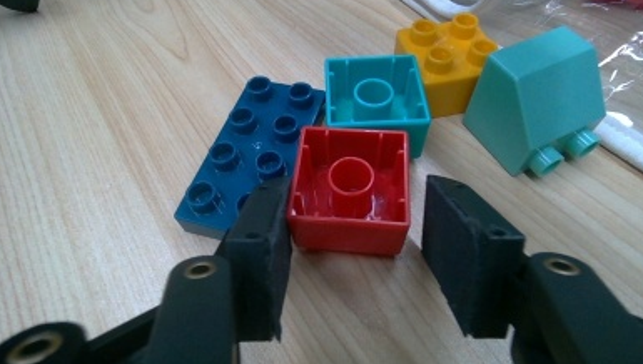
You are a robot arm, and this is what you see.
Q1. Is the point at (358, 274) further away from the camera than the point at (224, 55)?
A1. No.

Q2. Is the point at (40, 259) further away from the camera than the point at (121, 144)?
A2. No.

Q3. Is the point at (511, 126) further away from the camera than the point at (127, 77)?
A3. No.

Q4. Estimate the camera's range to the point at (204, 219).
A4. Around 11.1 cm.

